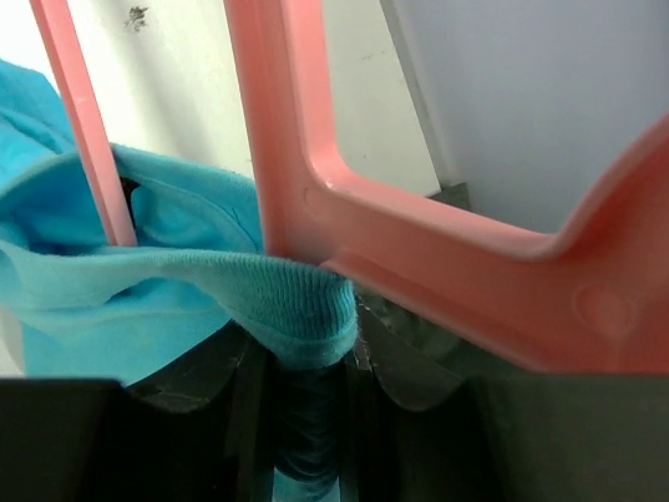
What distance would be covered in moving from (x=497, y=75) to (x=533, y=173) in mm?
108

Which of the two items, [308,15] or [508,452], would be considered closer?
[508,452]

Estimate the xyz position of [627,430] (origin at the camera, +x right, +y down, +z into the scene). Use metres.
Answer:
(0.018, 0.011, 0.032)

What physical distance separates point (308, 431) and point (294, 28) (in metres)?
0.071

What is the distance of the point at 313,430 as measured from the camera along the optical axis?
0.308ft

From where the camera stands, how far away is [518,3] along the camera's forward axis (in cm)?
44.7

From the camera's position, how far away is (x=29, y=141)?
289 mm

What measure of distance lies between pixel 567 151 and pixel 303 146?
0.476 m

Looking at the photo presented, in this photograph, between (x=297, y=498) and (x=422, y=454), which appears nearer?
(x=422, y=454)

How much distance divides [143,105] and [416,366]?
348 millimetres

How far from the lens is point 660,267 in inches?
1.86

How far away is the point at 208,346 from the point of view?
9.5cm

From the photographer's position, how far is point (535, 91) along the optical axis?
18.74 inches

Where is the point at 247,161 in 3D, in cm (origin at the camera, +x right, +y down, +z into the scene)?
(-7.6, -7.8, 41.9)

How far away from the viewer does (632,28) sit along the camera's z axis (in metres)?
0.397

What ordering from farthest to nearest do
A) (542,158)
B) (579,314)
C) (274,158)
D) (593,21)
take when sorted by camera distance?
(542,158) → (593,21) → (274,158) → (579,314)

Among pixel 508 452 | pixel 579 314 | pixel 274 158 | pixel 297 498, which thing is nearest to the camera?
pixel 508 452

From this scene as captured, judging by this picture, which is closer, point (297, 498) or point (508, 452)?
point (508, 452)

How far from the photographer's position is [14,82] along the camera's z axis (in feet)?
0.991

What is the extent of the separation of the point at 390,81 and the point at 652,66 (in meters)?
0.232

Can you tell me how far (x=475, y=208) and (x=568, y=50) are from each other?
0.205m

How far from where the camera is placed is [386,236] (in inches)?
2.72

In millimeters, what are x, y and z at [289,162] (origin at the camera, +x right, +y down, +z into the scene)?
(-7, -14, 76)
